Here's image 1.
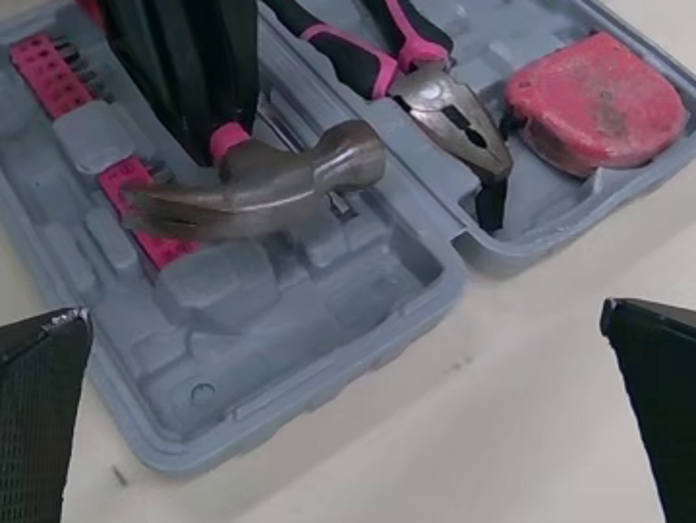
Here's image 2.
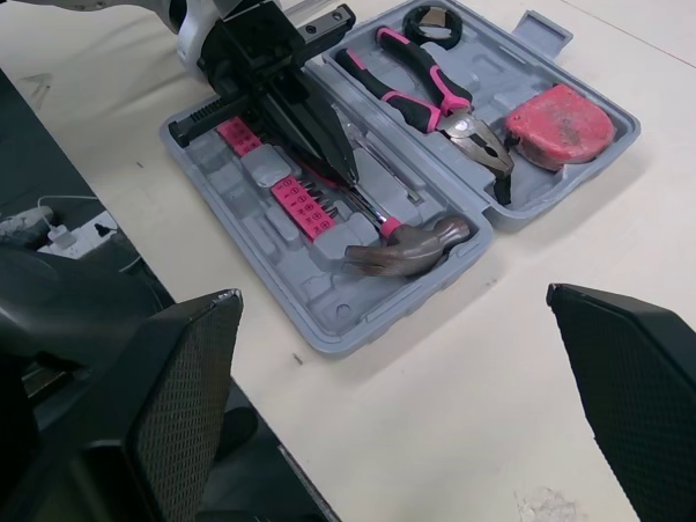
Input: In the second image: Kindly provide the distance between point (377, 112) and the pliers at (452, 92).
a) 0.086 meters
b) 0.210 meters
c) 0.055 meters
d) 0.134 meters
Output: c
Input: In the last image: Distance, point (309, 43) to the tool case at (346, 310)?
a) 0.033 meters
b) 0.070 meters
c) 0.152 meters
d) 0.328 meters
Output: c
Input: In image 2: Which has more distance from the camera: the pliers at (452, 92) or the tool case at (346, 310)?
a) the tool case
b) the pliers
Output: b
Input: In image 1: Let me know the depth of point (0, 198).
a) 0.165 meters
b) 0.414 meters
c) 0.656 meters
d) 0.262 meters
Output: d
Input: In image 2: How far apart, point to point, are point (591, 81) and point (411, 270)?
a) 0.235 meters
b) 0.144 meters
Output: a
